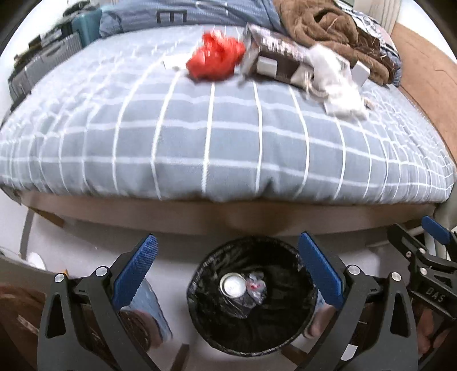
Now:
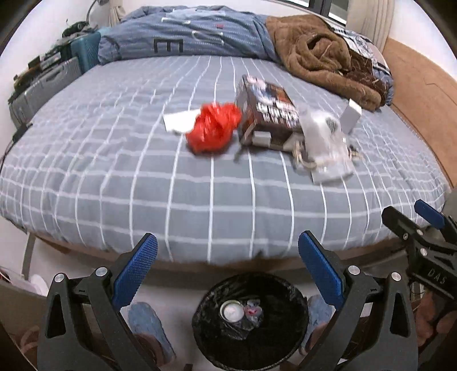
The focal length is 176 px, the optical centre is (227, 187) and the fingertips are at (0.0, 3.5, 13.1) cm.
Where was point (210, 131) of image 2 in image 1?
[211, 53]
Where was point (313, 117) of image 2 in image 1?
[321, 52]
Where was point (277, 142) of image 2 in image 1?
[284, 74]
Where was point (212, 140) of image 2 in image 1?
[213, 62]
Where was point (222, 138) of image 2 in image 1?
[225, 61]
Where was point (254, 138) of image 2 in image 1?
[258, 64]
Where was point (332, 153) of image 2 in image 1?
[344, 87]
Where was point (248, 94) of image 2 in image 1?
[252, 34]
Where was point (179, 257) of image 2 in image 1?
[168, 188]
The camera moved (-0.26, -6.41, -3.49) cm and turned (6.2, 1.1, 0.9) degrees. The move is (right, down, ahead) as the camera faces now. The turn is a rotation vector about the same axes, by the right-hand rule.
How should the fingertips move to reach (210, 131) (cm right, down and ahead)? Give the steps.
Same point in image 1: (211, 53)
Lens distortion: too large to triangulate
Depth ≈ 20.6 cm
Right of the camera ≈ -2.0 cm
Down from the camera ≈ -6.9 cm
From the fingertips = (right, down, depth) - fingertips = (-2.0, -6.9, 20.6) - (0.0, 3.5, 13.1) = (-2.0, -10.4, 7.5) cm
Is that point where the fingertips would close? no
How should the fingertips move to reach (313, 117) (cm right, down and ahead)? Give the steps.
Same point in image 1: (321, 52)
Lens distortion: too large to triangulate
Depth ≈ 20.4 cm
Right of the camera ≈ 11.6 cm
Down from the camera ≈ -9.5 cm
From the fingertips = (right, down, depth) - fingertips = (11.6, -9.5, 20.4) - (0.0, 3.5, 13.1) = (11.6, -13.0, 7.3) cm
Is that point where the fingertips would close? no
